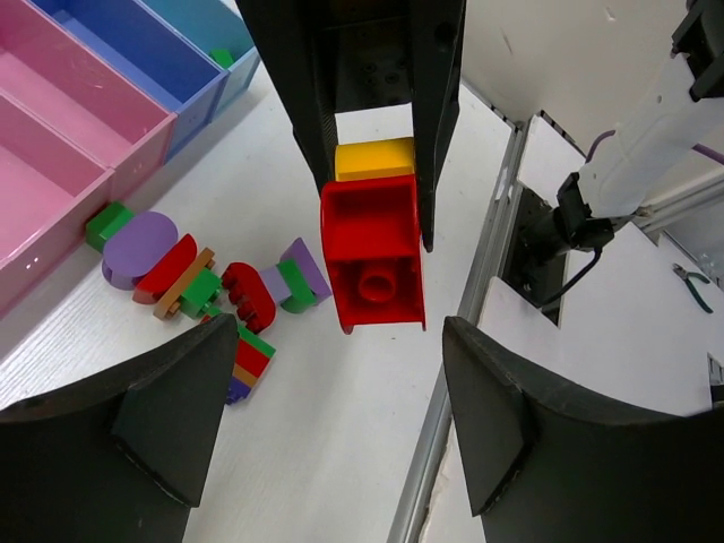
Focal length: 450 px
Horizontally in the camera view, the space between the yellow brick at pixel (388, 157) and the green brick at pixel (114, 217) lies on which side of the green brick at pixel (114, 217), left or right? Right.
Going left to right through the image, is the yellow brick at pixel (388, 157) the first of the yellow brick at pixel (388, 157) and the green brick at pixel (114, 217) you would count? No.
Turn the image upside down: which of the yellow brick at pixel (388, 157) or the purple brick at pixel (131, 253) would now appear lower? The yellow brick.
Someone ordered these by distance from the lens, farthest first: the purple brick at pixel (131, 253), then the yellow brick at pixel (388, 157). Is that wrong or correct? Correct.
